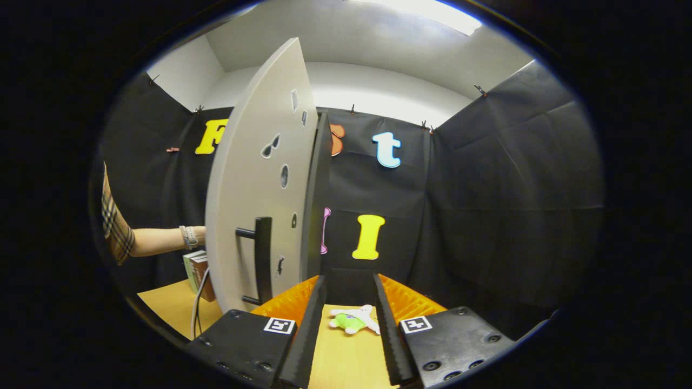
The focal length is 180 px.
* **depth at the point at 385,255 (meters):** 0.94
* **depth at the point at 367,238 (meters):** 0.94
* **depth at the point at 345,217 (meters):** 0.93
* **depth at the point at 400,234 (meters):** 0.95
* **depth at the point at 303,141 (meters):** 0.35
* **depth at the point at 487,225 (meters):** 0.51
